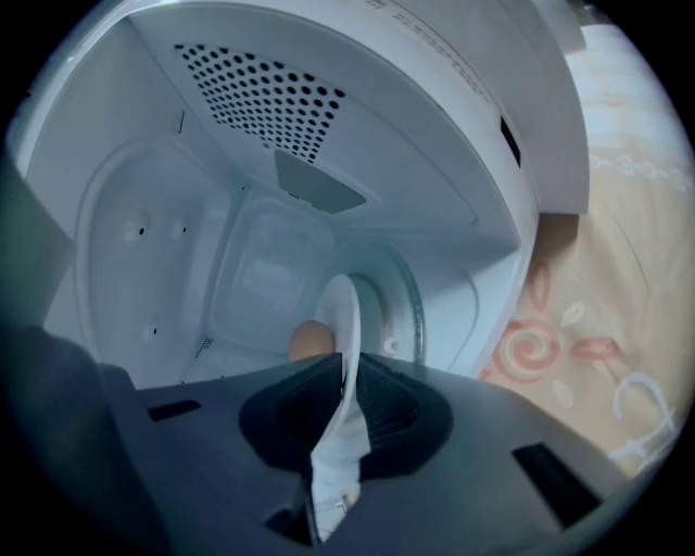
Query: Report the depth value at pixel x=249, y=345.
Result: From the lens, pixel x=249, y=345 is about 30.5 cm away.
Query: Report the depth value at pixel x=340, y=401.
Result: The distance from the camera to pixel x=340, y=401 comes out to 9.5 cm.
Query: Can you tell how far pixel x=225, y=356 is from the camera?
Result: Measured from the camera, pixel x=225, y=356 is 25.6 cm away.
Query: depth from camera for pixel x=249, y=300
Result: The camera is separated from pixel x=249, y=300 by 28.2 cm.
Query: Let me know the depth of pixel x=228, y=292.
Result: The depth at pixel x=228, y=292 is 26.2 cm.
